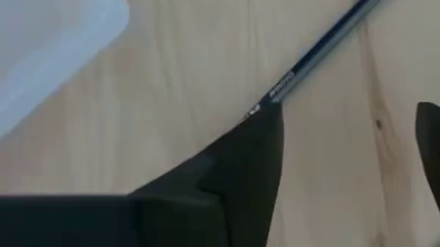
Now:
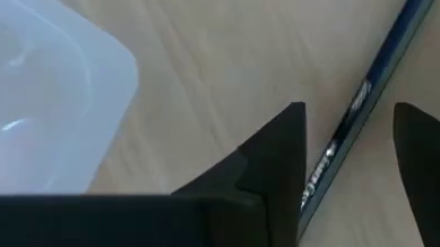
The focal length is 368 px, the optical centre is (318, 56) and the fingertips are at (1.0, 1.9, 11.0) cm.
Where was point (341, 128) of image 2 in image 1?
[266, 97]
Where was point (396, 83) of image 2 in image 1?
[311, 78]
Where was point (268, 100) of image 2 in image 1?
[221, 69]
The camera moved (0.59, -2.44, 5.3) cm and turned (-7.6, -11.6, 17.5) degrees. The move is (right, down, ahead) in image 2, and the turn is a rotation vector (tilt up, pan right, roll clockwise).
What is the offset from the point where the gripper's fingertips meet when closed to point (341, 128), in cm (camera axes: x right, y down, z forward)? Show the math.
In image 1: (266, 97)
Lens distortion: small
Corrected for the turn = (266, 97) rotated by (7.6, 11.6, -17.5) degrees = (347, 51)
Disparity in y = 51 - 128 = -77 px
Pixels from centre = 51 - 56 = -5 px
Depth = (focal length × move down - pixels from centre × move ahead) / disparity = (368 × (-2.44) - (-5) × 5.3) / (-77) = (-897.92 - (-26.5)) / (-77) = -871.42 / (-77) = 11.3 cm
Right of the camera = (x - centre x) × depth / focal length = (341 - 318) × 11.3 / 368 = 0.7 cm
Down from the camera = (y - centre y) × depth / focal length = (128 - 56) × 11.3 / 368 = 2.2 cm
Offset = (right, down, depth) - fingertips = (0.7, 2.2, 11.3) - (1.0, 1.9, 11.0) = (-0.3, 0.3, 0.3) cm
Would closing now pinch that exact spot? yes
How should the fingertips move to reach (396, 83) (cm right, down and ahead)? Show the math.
In image 1: (311, 78)
Lens distortion: small
Corrected for the turn = (311, 78) rotated by (7.6, 11.6, -17.5) degrees = (385, 19)
Disparity in y = 19 - 83 = -64 px
Pixels from centre = 19 - 56 = -37 px
Depth = (focal length × move down - pixels from centre × move ahead) / disparity = (368 × (-2.44) - (-37) × 5.3) / (-64) = (-897.92 - (-196.1)) / (-64) = -701.82 / (-64) = 11.0 cm
Right of the camera = (x - centre x) × depth / focal length = (396 - 318) × 11.0 / 368 = 2.3 cm
Down from the camera = (y - centre y) × depth / focal length = (83 - 56) × 11.0 / 368 = 0.8 cm
Offset = (right, down, depth) - fingertips = (2.3, 0.8, 11.0) - (1.0, 1.9, 11.0) = (1.3, -1.1, 0.0) cm
Would closing now pinch that exact spot? maybe
